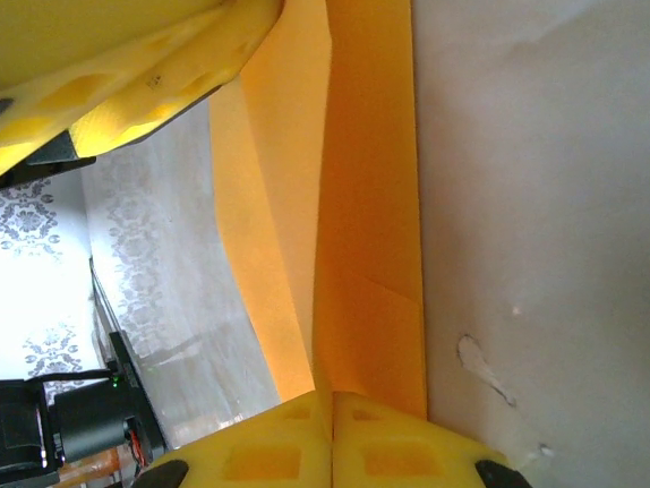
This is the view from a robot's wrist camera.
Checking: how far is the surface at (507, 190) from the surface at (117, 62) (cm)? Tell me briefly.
Roughly 5.7 cm in a straight line.
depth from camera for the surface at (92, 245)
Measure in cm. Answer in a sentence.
I'd estimate 61.2 cm.
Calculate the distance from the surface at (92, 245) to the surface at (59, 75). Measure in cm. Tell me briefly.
Straight line: 62.6 cm.
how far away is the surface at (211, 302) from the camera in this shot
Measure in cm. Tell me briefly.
Somewhere near 18.3 cm.
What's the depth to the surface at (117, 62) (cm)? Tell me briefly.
Approximately 6.2 cm.
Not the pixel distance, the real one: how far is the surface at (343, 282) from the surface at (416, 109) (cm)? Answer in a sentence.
It's about 3.5 cm.
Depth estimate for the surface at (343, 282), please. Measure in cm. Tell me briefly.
Estimated at 8.8 cm.
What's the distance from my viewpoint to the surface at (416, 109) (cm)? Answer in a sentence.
Its depth is about 7.2 cm.
